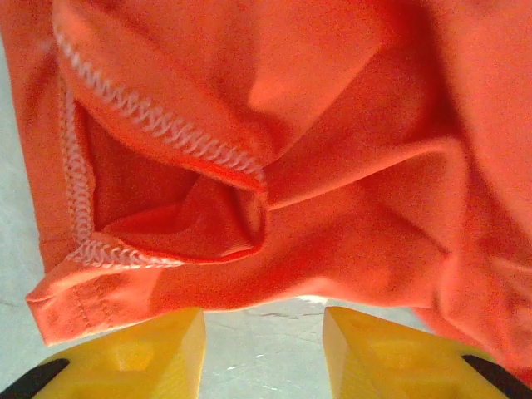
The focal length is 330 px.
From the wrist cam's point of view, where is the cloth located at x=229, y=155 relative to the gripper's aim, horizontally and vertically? Left 0.009 meters; up 0.044 meters.
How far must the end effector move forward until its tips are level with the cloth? ~0.018 meters.
